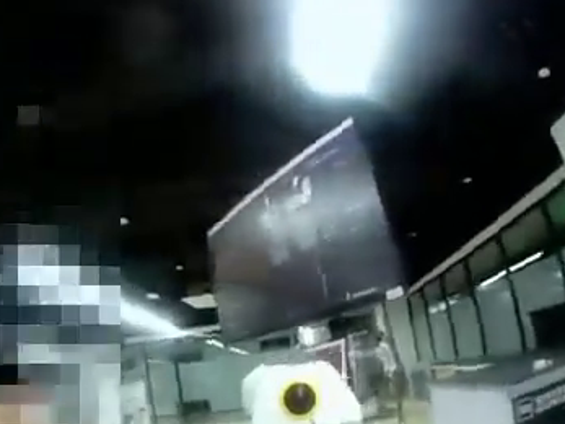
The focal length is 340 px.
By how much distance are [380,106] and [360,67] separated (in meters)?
0.377

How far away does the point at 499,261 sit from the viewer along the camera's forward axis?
3.750 m

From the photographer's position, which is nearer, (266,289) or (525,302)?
(266,289)

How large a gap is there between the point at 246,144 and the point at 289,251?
181.4cm

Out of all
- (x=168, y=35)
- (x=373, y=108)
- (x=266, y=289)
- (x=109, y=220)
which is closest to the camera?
(x=266, y=289)

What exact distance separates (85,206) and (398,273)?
2882mm

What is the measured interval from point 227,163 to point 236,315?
1869mm

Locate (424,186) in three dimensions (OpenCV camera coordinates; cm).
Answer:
(132.4, -29.0, 310.7)

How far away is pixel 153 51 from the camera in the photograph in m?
1.637

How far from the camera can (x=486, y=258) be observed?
402.4cm

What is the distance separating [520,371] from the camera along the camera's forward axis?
1.788 metres

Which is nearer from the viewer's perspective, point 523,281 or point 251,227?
point 251,227

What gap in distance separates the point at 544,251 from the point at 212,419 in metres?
4.720

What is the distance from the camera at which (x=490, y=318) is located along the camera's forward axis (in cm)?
383.8

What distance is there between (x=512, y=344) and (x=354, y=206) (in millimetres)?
4145

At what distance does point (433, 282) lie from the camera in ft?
16.260

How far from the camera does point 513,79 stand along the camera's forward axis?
184.5cm

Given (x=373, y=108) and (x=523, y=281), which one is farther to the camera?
(x=523, y=281)

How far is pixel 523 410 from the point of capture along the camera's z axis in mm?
1424

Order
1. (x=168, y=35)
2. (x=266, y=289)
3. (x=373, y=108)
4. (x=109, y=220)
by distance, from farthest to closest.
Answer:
(x=109, y=220), (x=373, y=108), (x=168, y=35), (x=266, y=289)

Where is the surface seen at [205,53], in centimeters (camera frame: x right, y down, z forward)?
(-42.1, -88.9, 172.0)

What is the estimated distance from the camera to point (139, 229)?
315.8 centimetres

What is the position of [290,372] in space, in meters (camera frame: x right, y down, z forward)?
(0.004, 0.109, 0.217)
